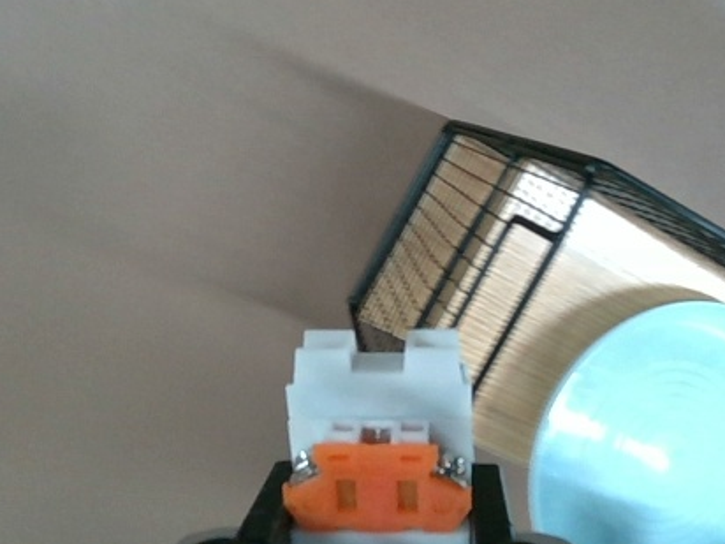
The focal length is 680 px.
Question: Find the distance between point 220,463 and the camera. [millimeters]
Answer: About 541 millimeters.

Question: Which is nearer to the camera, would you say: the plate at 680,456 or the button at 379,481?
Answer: It looks like the button is nearer.

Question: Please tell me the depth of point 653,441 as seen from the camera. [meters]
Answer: 0.375 meters from the camera.

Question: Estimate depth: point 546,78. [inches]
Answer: Depth: 19.1 inches.

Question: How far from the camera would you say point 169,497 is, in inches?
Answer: I'd say 21.5 inches.

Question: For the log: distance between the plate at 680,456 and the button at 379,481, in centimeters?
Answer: 31.2 centimeters

